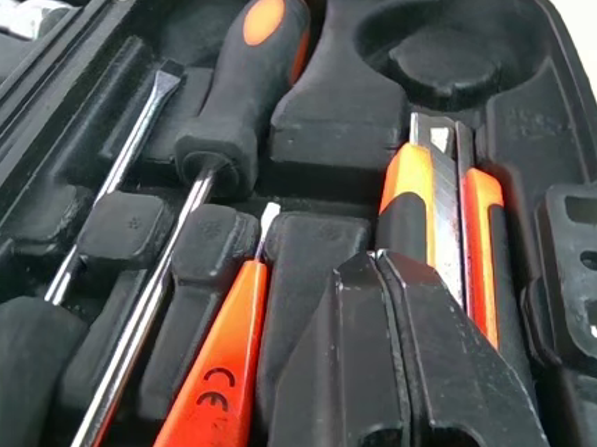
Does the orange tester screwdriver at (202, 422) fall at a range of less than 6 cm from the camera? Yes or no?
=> no
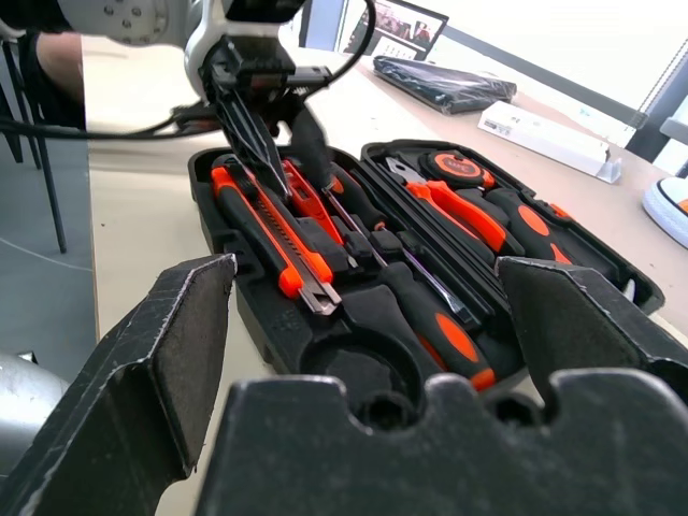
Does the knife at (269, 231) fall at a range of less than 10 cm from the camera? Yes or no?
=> no
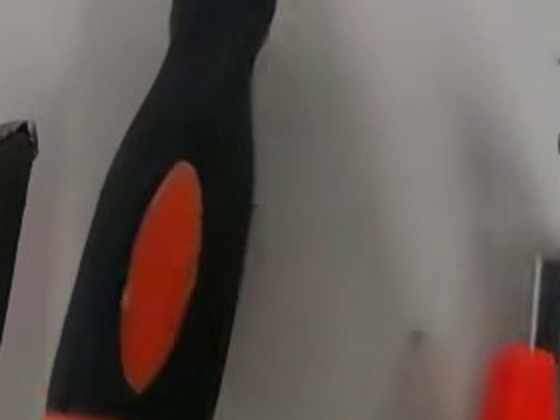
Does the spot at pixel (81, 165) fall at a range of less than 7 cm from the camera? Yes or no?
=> no
